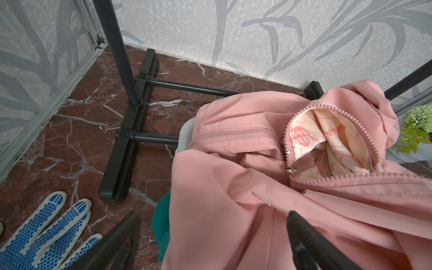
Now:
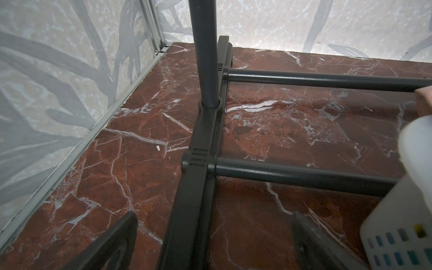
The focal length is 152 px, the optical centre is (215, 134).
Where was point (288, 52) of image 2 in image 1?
[199, 65]
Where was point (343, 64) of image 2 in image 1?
[229, 77]
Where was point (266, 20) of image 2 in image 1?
[184, 39]
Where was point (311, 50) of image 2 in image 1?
[216, 63]
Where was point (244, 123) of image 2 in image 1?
[159, 113]
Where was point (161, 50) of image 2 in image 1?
[99, 45]
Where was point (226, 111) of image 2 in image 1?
[149, 105]
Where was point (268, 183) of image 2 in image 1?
[166, 145]
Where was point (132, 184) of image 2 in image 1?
[84, 149]
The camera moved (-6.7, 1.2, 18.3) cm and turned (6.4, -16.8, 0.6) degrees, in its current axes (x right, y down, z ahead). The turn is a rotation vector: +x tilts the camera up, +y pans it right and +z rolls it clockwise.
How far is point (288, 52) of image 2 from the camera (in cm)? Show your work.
Same point in image 1: (199, 65)
Lens distortion: small, but non-square pixels can throw off triangulation
Depth ~ 33.9 cm
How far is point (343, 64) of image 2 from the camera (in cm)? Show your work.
Same point in image 1: (229, 77)
Lens distortion: small
Corrected for the turn = (229, 77) rotated by (-6.4, 16.8, -0.6) degrees = (275, 92)
Disparity in x = 275 - 343 = -68 px
Pixels from centre = 275 - 215 = 60 px
Depth = (focal length * move right - pixels from centre * move ahead) / disparity = (152 * (-6.7) - 60 * 18.3) / (-68) = (-1018.4 - 1098) / (-68) = -2116.4 / (-68) = 31.1 cm
